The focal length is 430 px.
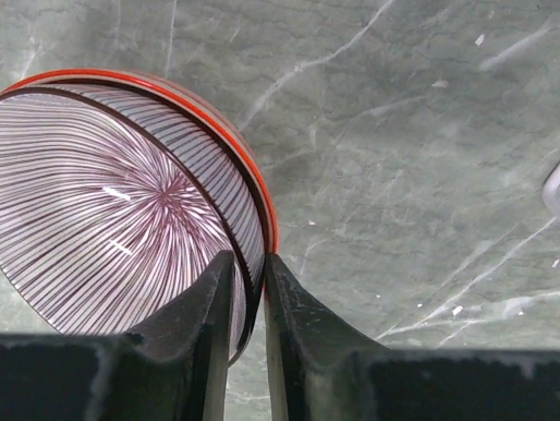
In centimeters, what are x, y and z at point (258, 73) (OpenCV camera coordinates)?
(-0.9, -5.7, 17.6)

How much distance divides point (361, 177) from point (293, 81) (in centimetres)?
5.4

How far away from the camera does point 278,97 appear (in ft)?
0.592

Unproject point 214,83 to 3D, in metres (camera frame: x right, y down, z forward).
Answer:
(-0.028, -0.054, 0.179)

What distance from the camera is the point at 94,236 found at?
173 mm

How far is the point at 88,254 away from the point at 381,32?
0.147m

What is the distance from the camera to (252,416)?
308 mm

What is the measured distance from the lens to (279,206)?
0.210m

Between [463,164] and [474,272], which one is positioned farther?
[474,272]

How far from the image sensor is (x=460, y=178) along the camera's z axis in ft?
0.639

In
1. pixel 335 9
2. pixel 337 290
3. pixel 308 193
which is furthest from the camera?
pixel 337 290

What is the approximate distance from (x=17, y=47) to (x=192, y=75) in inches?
3.08

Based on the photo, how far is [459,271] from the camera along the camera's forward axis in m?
0.222

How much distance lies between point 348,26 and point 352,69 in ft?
0.054

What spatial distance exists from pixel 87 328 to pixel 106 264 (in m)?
0.026

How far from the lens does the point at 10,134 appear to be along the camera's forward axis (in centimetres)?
13.8

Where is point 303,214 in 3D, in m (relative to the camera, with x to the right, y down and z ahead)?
(0.011, 0.002, 0.211)

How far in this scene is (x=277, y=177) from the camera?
0.660ft

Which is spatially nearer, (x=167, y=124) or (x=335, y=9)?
(x=167, y=124)

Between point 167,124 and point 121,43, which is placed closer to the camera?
point 167,124

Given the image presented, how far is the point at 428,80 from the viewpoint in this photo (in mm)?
173

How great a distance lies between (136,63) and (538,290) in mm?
224

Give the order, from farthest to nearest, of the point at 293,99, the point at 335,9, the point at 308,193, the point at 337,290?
the point at 337,290 > the point at 308,193 > the point at 293,99 > the point at 335,9
